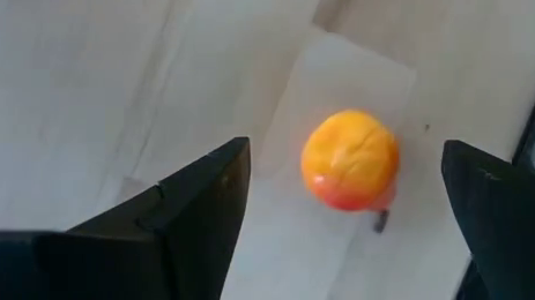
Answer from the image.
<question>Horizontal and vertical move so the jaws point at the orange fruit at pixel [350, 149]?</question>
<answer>Right 0.2 cm; up 0.1 cm</answer>
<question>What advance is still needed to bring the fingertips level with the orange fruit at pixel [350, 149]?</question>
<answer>0.5 cm</answer>
